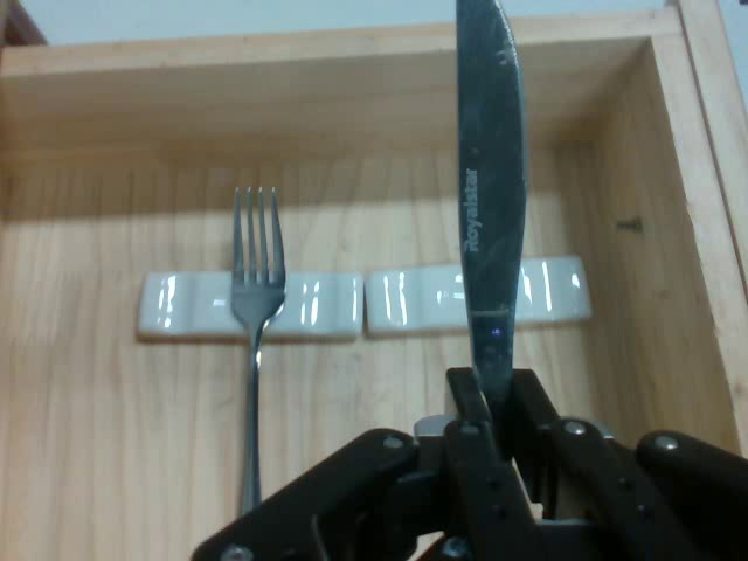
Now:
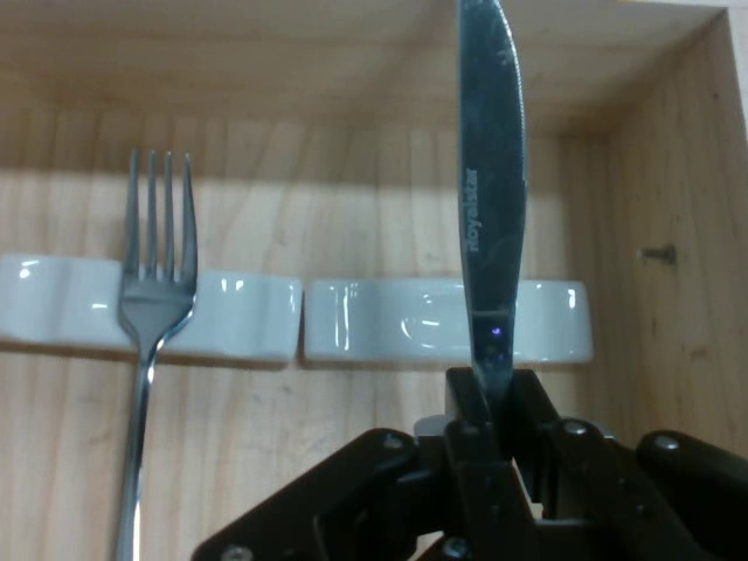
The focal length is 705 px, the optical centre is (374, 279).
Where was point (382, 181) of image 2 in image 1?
[417, 196]
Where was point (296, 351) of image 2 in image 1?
[362, 327]
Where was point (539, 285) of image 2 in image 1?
[545, 263]
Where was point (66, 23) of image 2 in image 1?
[182, 107]
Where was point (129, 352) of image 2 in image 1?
[242, 336]
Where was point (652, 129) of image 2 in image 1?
[620, 132]
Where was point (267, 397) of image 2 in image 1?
[343, 363]
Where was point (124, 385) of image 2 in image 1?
[240, 361]
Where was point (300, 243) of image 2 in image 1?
[359, 248]
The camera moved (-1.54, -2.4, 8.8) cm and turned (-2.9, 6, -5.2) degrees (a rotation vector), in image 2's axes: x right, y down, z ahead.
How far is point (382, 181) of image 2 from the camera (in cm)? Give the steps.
Match in image 1: (417, 196)
Lens distortion: small
Without the rotation = (417, 196) rotated by (2.9, -6, 5.2) degrees = (352, 161)
Shift in x = 352 - 382 = -30 px
Pixels from centre = 352 - 374 = -22 px
Depth = (focal length × move right - pixels from centre × move ahead) / shift = (705 × (-1.54) - (-22) × 8.8) / (-30) = (-1085.7 - (-193.6)) / (-30) = -892.1 / (-30) = 29.7 cm
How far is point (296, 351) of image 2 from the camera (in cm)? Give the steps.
Match in image 1: (362, 327)
Lens distortion: small
Without the rotation = (362, 327) rotated by (2.9, -6, 5.2) degrees = (285, 287)
Shift in y = 287 - 351 = -64 px
Pixels from centre = 287 - 279 = 8 px
Depth = (focal length × move down - pixels from centre × move ahead) / shift = (705 × (-2.4) - 8 × 8.8) / (-64) = (-1692 - 70.4) / (-64) = -1762.4 / (-64) = 27.5 cm
